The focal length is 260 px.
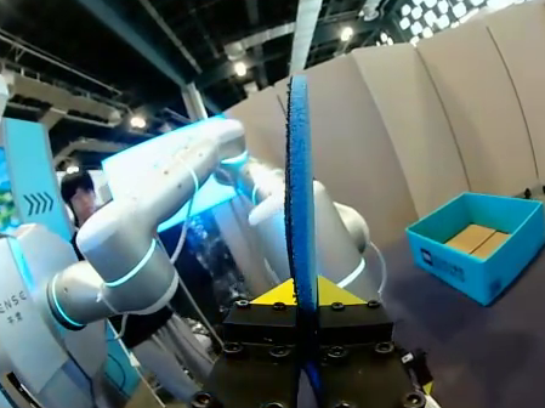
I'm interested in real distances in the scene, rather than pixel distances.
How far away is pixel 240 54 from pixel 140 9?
276.3 centimetres

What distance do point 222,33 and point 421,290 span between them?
558.7 centimetres

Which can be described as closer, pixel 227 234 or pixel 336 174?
pixel 336 174

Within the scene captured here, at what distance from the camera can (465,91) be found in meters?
1.629

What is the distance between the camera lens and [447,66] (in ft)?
5.399

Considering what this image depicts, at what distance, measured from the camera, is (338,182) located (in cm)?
193.0

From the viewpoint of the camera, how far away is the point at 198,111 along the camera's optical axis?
5.257 meters

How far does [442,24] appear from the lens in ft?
10.291

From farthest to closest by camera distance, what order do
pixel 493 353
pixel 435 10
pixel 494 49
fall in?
pixel 435 10, pixel 494 49, pixel 493 353

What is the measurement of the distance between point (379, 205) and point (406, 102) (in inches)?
34.64

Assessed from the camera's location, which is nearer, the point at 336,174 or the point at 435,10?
the point at 336,174

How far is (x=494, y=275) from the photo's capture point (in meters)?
0.404

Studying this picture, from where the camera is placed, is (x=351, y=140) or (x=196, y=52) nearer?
(x=351, y=140)

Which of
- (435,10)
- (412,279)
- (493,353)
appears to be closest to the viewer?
(493,353)

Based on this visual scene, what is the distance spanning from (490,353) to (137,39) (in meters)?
5.094

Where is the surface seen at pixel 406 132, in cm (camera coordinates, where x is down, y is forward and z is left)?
(-55.0, 174.6, -103.4)

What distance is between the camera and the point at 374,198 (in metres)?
1.880

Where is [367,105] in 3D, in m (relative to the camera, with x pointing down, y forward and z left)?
(-0.747, 1.732, -0.703)

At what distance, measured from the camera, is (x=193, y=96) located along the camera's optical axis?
520.7 cm

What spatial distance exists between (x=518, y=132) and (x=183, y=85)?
19.364 ft

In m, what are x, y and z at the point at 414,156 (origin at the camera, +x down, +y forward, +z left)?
(-0.369, 1.767, -1.112)

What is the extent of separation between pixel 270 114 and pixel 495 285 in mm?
1879

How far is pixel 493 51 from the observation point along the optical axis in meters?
1.324
